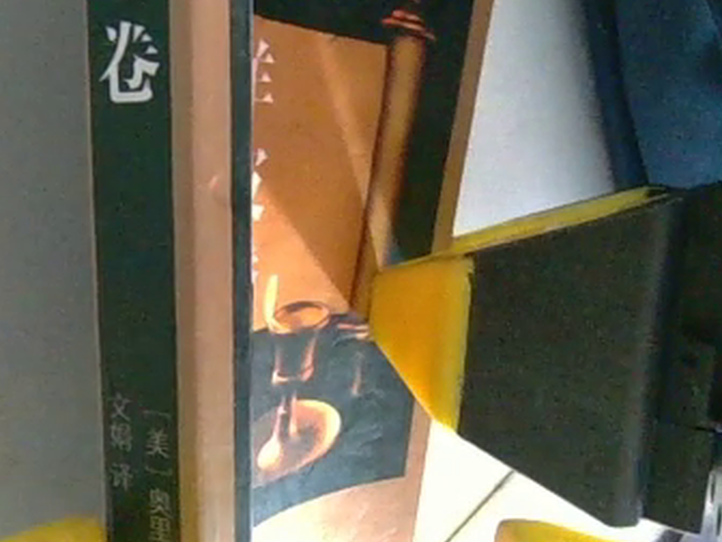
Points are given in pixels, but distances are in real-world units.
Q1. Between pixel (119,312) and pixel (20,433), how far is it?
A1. Pixel (20,433) and pixel (119,312) are 0.077m apart.

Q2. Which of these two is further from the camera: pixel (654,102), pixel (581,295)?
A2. For pixel (654,102) versus pixel (581,295), the deeper object is pixel (654,102).

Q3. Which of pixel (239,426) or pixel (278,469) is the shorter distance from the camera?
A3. Between pixel (239,426) and pixel (278,469), the lens is nearest to pixel (239,426).

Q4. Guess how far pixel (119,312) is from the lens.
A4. Relative to the camera, pixel (119,312) sits at a depth of 0.089m.

